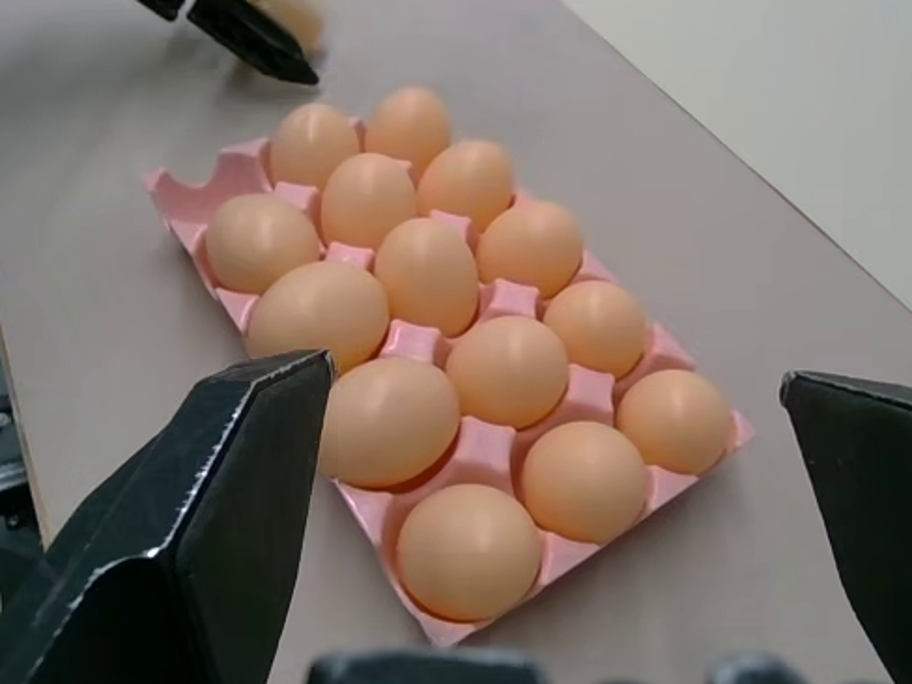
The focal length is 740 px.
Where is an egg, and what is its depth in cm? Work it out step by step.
Pixel: (470, 544)
Edge pixels: (419, 602), (518, 503)
Apparent size = √((518 - 419)² + (602 - 503)²) = 140 px
True size ≈ 4.0 cm
Distance from the camera = focal length · true size / apparent size = 740 · 4.0 / 140 = 21.1 cm
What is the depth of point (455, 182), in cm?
32.3
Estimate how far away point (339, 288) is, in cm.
25.3
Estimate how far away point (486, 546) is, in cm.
20.9
